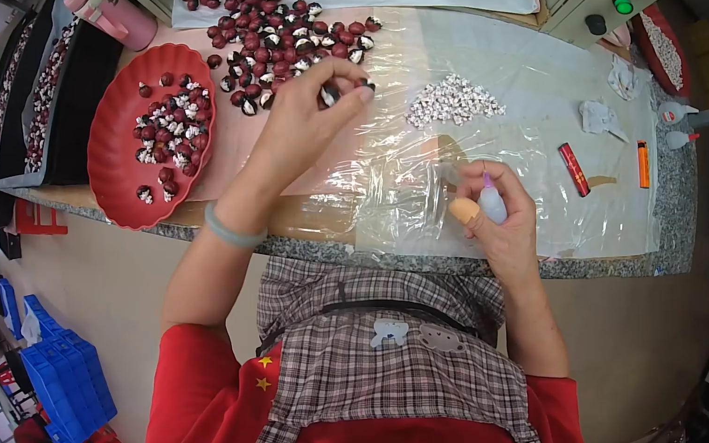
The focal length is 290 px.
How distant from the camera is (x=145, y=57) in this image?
0.915 feet

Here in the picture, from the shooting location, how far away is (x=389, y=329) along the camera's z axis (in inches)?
9.97

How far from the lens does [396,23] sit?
30.0cm

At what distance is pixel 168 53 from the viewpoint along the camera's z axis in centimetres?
28.3

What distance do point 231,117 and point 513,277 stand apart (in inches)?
14.22

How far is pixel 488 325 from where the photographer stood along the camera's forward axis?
16.75 inches

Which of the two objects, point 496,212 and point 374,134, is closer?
point 496,212

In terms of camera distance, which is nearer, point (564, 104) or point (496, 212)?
point (496, 212)

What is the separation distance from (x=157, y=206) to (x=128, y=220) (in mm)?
52

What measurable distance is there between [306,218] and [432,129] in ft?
0.58

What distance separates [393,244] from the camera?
32.1 cm

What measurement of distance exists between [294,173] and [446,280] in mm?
295

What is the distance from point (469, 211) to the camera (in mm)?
233

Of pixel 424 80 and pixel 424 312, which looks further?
pixel 424 312

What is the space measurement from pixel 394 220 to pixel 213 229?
0.623 feet

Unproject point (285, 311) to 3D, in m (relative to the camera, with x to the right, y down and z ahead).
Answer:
(-0.102, 0.135, 0.405)

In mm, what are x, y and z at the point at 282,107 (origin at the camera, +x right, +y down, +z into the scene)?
(-58, -92, 214)

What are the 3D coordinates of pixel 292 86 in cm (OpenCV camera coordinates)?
(-5.1, -11.0, 21.3)

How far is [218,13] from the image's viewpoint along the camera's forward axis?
0.978 ft

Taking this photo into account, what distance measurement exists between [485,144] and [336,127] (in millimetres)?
189

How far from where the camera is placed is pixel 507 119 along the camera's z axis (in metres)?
0.30
